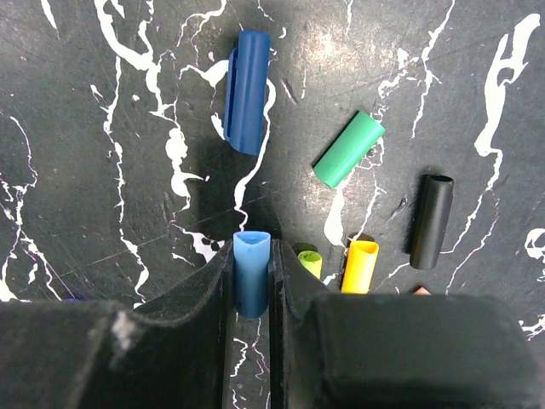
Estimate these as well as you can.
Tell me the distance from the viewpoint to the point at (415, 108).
About 0.131 metres
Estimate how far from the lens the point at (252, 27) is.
About 0.118 metres
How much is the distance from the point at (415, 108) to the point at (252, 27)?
About 0.070 metres
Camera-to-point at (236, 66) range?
About 0.118 metres
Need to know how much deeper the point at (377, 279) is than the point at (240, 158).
About 0.027 metres
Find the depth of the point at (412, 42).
About 0.122 metres
